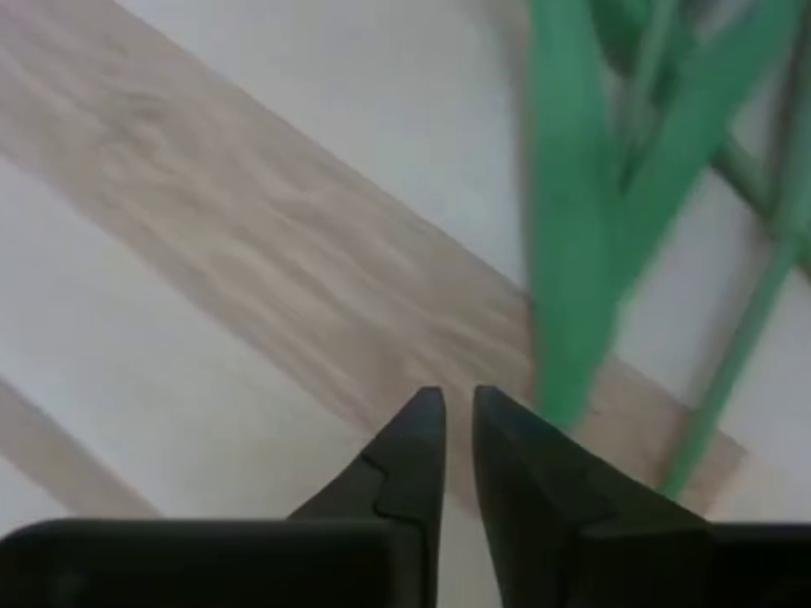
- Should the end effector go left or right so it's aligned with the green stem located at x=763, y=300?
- right
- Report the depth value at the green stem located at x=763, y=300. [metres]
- roughly 0.115 metres
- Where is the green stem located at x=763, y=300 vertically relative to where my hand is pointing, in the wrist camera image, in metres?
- up 0.017 metres
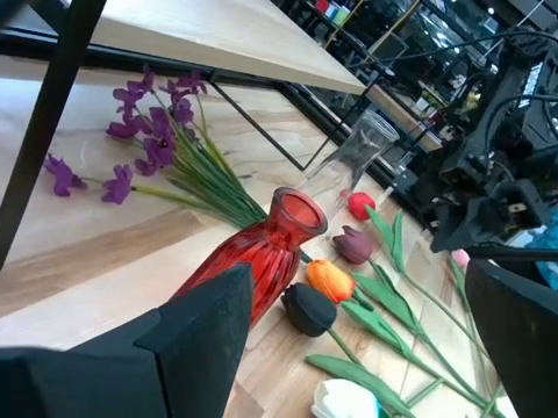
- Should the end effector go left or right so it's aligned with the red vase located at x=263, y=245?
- left
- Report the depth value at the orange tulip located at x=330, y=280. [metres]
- roughly 0.336 metres
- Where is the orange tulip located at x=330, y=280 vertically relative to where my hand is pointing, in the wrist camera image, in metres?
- down 0.116 metres
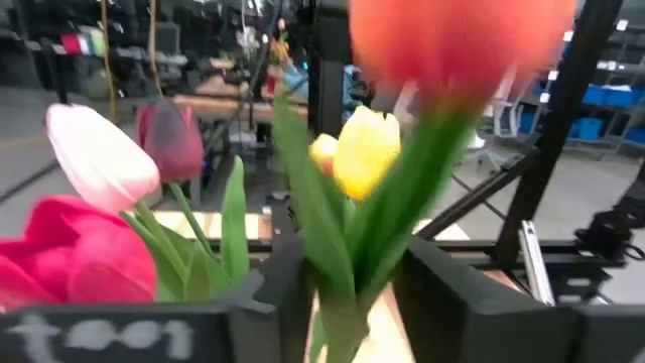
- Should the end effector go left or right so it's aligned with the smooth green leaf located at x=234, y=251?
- left
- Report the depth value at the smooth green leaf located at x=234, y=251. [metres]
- roughly 0.196 metres
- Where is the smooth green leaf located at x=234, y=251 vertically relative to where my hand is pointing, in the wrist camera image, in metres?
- down 0.050 metres
